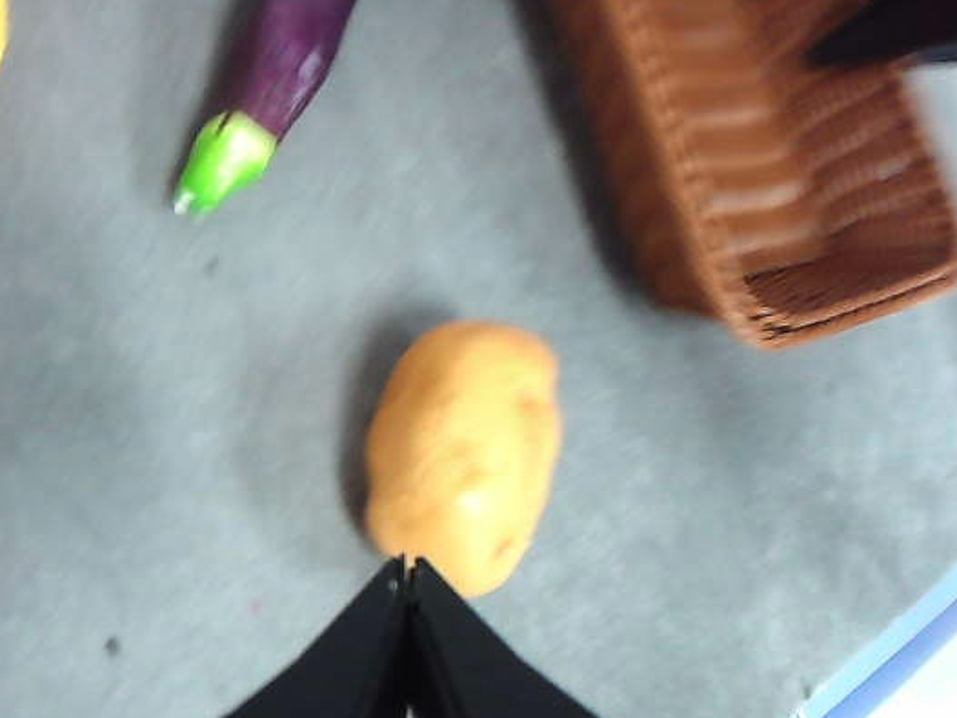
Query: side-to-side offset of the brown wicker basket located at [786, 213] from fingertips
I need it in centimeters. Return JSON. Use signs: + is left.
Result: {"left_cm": -19.9}
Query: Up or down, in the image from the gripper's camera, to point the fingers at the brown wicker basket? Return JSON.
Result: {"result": "up"}
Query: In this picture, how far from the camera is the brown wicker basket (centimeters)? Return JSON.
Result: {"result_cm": 43.6}
